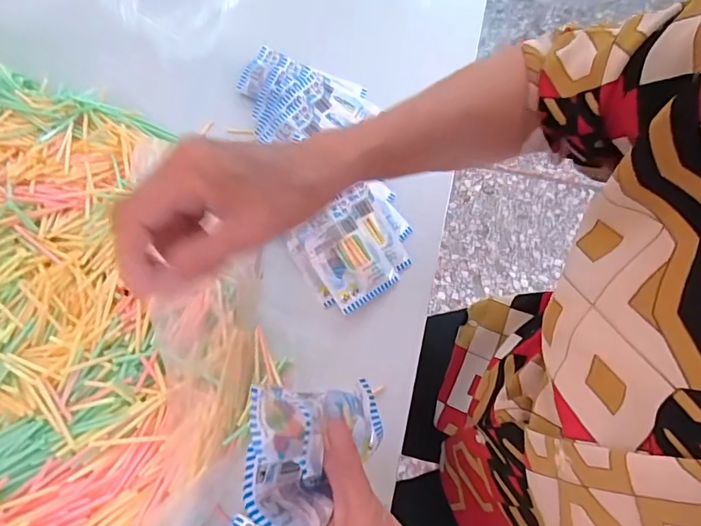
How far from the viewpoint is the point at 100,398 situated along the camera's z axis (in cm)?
36.2

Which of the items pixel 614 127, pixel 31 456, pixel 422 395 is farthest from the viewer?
pixel 422 395

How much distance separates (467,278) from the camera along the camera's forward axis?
1177mm

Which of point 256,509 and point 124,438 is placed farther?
point 124,438

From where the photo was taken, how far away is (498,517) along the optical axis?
1.271ft

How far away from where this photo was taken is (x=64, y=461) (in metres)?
0.349

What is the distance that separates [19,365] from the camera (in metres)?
0.372

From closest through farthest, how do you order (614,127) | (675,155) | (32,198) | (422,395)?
(675,155) < (614,127) < (32,198) < (422,395)

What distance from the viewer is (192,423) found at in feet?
1.184

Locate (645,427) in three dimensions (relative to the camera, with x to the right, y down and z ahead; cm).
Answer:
(13.6, 7.5, 21.6)

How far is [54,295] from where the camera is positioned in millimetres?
403

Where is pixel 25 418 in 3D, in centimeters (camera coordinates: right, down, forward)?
(-24.9, 11.9, 36.0)

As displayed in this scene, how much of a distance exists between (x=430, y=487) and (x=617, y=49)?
0.498m

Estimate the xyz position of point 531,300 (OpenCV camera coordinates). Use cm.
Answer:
(18.8, 3.9, 48.7)

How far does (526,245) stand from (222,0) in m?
0.932

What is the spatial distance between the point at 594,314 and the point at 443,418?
29.2 centimetres

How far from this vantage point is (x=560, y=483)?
0.262 m

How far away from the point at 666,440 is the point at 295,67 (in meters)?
0.489

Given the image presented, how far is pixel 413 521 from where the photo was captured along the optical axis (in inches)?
22.08

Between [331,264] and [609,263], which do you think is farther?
[331,264]

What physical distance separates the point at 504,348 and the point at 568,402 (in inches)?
8.20

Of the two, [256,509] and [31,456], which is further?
[31,456]

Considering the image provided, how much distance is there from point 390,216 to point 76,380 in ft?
1.001
